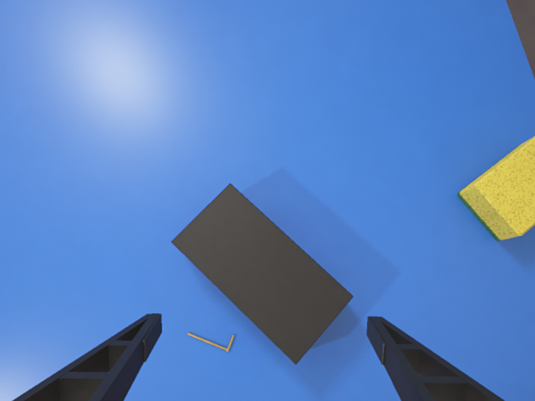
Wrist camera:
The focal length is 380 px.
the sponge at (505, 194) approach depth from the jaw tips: 0.22 m
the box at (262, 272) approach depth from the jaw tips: 0.18 m
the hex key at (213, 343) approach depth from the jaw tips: 0.20 m
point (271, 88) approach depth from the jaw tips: 0.31 m
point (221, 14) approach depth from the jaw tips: 0.35 m
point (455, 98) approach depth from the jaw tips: 0.31 m
